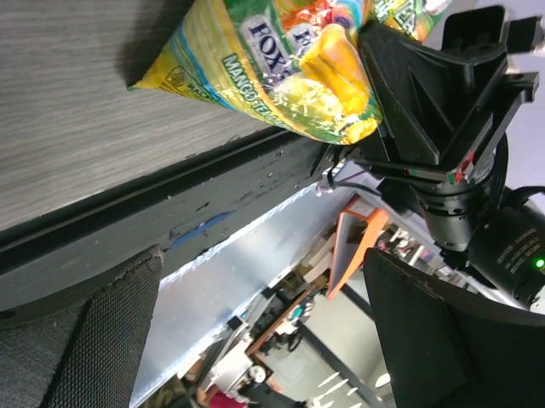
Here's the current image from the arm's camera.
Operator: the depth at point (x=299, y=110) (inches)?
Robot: 5.8 in
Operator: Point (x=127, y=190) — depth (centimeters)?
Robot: 19.8 cm
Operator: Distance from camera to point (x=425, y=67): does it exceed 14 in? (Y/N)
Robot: N
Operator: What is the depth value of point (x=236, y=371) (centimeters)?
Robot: 92.3 cm
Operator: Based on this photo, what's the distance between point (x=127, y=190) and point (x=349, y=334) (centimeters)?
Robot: 394.3 cm
